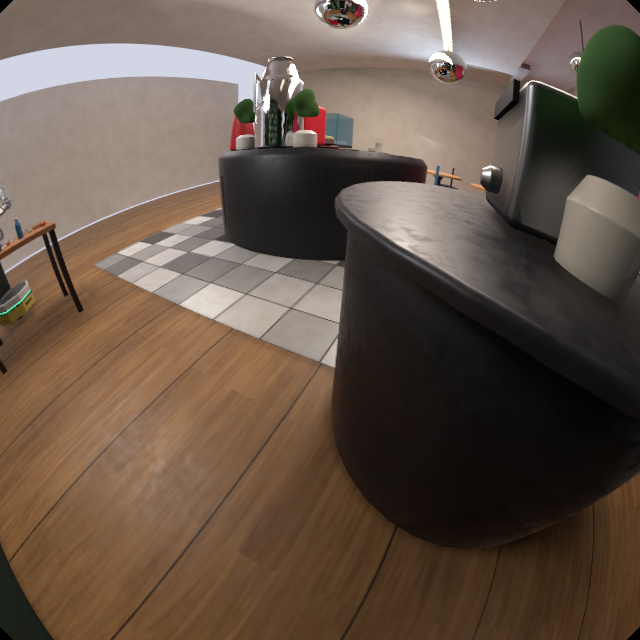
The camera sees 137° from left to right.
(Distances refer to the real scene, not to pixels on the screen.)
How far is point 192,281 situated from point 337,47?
603.5 centimetres

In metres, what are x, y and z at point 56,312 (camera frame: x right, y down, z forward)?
(-2.458, -0.070, 1.626)

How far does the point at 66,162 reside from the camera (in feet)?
10.45

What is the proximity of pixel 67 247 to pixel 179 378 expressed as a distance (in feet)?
14.92

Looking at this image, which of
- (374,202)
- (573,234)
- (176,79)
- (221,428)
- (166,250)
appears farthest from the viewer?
(176,79)

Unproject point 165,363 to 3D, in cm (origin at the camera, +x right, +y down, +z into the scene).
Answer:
(-86.0, 24.2, 130.4)

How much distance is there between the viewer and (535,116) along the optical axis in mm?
310

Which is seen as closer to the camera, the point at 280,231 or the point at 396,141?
the point at 280,231

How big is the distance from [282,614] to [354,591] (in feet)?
0.80

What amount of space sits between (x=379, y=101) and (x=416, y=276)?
25.428 feet

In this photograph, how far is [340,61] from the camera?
4.55 metres

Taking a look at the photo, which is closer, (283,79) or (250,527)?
(250,527)

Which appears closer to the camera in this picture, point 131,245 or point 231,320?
point 231,320

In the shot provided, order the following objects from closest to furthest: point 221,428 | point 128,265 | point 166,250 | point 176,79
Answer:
point 221,428 → point 128,265 → point 166,250 → point 176,79

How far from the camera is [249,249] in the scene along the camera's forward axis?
99.23 inches

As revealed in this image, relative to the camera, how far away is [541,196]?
15.74 inches

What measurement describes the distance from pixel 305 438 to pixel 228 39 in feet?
21.33

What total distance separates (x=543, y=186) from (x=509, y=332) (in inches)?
17.31

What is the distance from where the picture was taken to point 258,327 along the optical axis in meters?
1.57

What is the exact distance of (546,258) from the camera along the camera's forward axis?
41.5 cm

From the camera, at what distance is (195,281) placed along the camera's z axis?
201.7 cm

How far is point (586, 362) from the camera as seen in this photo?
17.7 cm

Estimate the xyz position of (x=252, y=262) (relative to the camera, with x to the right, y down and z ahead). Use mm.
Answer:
(-605, -515, 2305)
